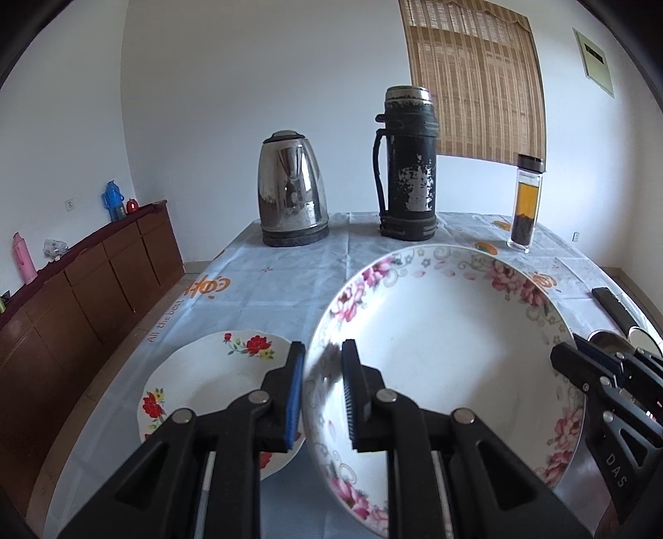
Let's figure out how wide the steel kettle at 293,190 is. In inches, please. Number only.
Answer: 5.7
